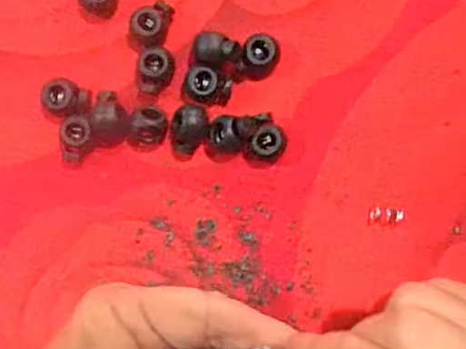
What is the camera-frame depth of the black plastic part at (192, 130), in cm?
23.9
